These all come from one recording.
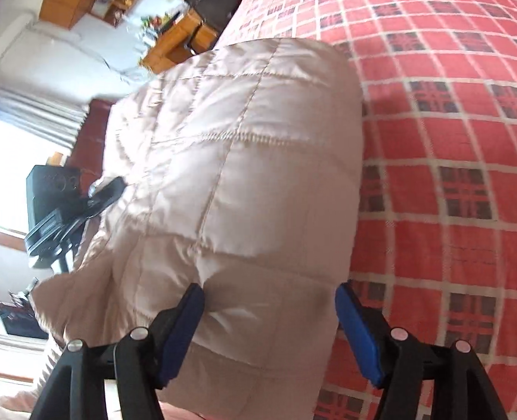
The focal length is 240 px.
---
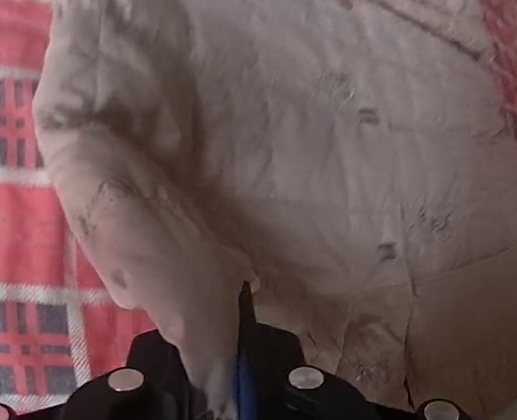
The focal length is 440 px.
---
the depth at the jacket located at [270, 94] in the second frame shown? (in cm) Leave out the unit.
18.6

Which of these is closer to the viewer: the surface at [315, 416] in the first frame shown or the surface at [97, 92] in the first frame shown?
surface at [315, 416] in the first frame shown

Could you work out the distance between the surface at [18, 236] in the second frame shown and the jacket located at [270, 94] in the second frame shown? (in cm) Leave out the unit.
12.1

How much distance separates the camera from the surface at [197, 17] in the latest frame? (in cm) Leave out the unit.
17.4

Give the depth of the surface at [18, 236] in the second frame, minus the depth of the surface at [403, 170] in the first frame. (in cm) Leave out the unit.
-3.2

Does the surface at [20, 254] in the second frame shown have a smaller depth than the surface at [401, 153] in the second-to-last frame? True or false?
true

